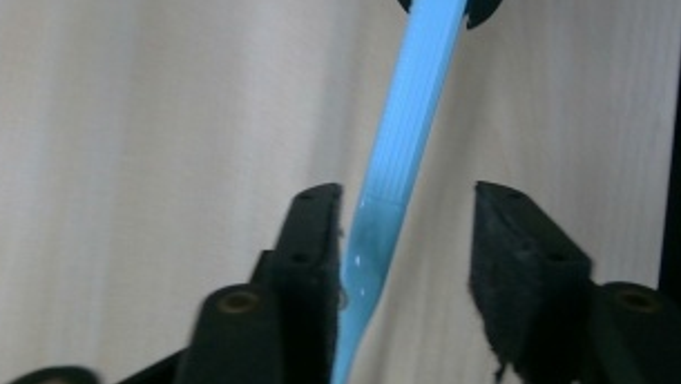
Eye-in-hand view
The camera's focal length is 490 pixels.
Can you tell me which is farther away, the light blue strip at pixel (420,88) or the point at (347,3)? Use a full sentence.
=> Measured from the camera, the farther of the light blue strip at pixel (420,88) and the point at (347,3) is the point at (347,3).
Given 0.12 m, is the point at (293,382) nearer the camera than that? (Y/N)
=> Y.
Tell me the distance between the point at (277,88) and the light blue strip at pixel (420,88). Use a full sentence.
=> The 3D distance between the point at (277,88) and the light blue strip at pixel (420,88) comes to 0.085 m.
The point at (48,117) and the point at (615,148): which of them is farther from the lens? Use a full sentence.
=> Of the point at (48,117) and the point at (615,148), the camera is farther from the point at (48,117).
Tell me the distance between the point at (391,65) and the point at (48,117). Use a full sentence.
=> The straight-line distance between the point at (391,65) and the point at (48,117) is 0.131 m.
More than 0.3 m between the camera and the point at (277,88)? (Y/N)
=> N.
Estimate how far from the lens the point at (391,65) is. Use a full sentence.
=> The picture puts the point at (391,65) at a depth of 0.169 m.
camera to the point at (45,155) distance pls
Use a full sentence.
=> From the look of it, the point at (45,155) is 0.188 m from the camera.
